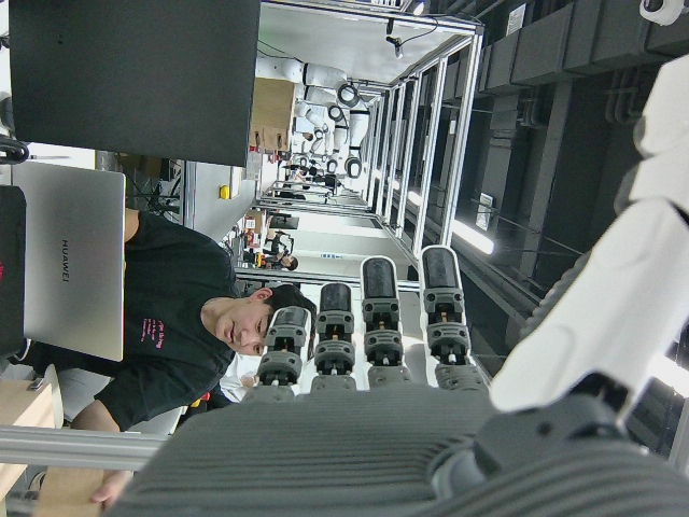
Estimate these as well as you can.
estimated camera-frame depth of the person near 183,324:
45.3 inches
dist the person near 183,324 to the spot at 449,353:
40.6 inches
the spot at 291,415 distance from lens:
7.4 inches
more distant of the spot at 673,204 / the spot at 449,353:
The spot at 449,353
